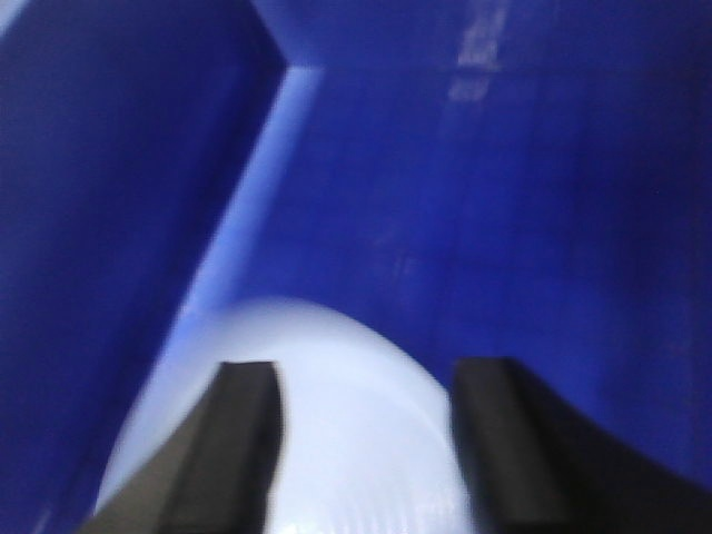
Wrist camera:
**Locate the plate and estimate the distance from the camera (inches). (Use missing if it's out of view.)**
(335,435), 11.6 in

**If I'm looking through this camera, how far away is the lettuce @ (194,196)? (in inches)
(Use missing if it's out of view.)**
missing

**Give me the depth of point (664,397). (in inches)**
10.6 in

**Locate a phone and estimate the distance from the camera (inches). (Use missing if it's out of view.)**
missing

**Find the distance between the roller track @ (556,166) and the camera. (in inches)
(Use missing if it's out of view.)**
missing

